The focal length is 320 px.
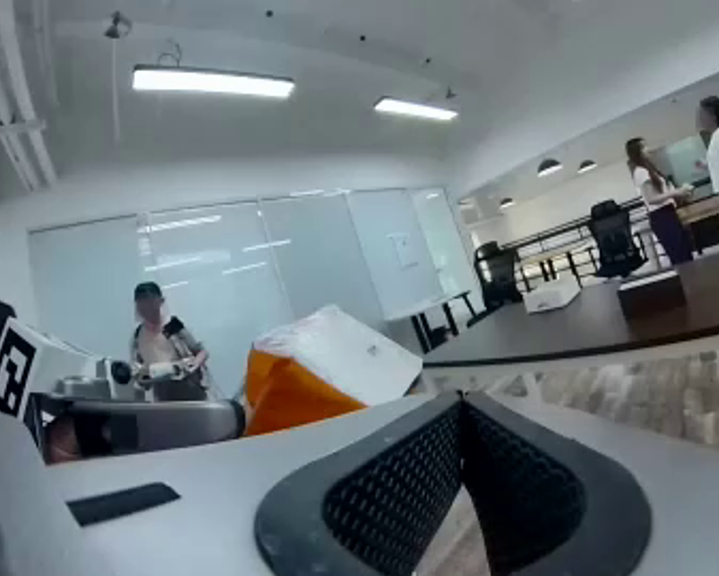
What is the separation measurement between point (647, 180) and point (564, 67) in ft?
8.16

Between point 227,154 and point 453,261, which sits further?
point 453,261

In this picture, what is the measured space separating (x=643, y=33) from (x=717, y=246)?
2.94m

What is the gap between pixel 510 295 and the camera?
2936mm

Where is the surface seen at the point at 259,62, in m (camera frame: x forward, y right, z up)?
(2.939, -1.173, 2.228)

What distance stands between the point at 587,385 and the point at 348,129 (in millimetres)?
4185

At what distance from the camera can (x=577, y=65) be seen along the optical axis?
2.93 meters

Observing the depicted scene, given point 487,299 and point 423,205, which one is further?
point 423,205

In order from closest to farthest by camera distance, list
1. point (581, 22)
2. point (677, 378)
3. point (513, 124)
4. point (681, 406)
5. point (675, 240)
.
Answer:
point (681, 406) → point (677, 378) → point (675, 240) → point (581, 22) → point (513, 124)

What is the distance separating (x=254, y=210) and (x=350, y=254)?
1188mm

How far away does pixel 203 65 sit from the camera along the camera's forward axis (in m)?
2.74

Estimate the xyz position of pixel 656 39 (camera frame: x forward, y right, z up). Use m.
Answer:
(2.019, 3.355, 2.969)

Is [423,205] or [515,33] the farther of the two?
[423,205]

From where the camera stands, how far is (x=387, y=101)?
2912 millimetres

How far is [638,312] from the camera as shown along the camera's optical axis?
73.0 centimetres

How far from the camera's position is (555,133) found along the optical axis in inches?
136.69

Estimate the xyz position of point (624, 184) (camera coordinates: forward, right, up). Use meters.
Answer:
(5.264, 5.775, 2.206)

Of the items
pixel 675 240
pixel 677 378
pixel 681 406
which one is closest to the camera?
pixel 681 406

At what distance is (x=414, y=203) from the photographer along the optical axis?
4.65m

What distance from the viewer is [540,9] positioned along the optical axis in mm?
2522

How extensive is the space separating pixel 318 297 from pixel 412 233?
173.1cm

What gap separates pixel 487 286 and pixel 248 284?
2.39m

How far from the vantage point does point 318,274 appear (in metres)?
3.65
